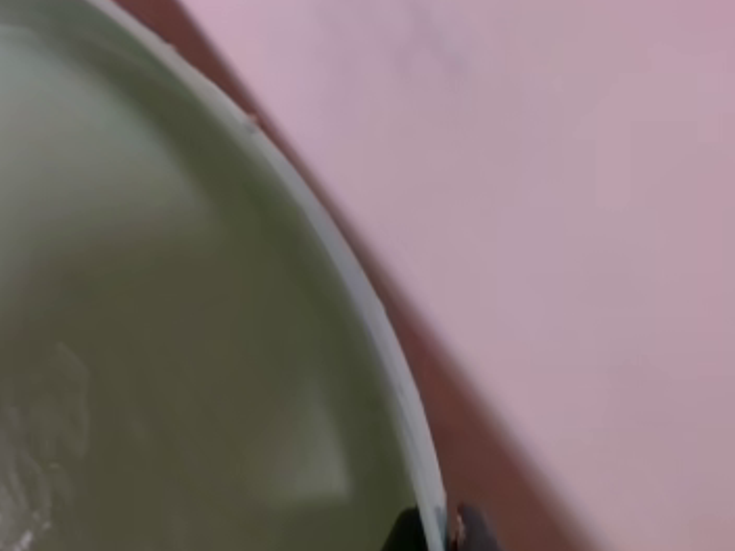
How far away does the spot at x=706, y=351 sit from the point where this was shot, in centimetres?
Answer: 50.0 centimetres.
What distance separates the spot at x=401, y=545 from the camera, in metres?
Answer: 0.077 metres.
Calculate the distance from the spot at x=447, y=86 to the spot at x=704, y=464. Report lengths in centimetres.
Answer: 40.9 centimetres.
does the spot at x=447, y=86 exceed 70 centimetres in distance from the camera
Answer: Nope.
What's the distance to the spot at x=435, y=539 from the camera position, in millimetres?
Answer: 80 millimetres.
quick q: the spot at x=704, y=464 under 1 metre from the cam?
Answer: Yep.
